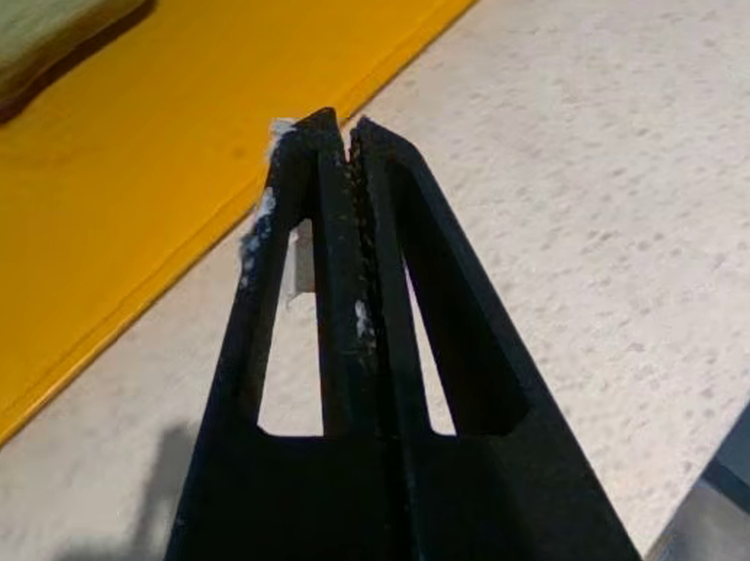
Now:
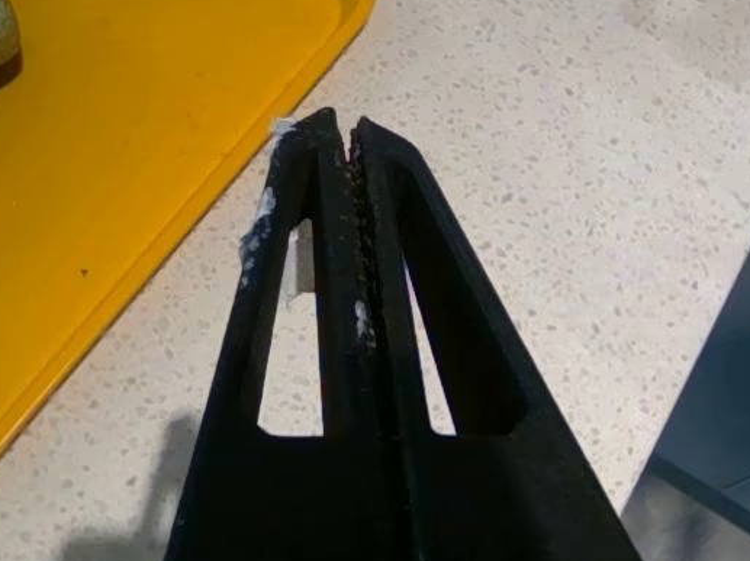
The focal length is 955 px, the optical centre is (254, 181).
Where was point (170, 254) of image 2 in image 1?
hidden
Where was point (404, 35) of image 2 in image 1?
out of view
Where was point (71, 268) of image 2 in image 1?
[227, 149]
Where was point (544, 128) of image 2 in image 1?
[683, 73]
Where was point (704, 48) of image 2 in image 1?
out of view
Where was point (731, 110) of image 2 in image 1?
out of view
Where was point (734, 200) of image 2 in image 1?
out of view
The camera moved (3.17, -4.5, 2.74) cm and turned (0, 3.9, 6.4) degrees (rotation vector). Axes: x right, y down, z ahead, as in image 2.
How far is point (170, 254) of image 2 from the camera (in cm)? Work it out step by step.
Same point in image 1: hidden, so can't triangulate
Estimated depth ≈ 37.6 cm
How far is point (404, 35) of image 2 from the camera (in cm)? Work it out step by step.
Same point in image 1: out of view, so can't triangulate
Estimated depth ≈ 43.5 cm
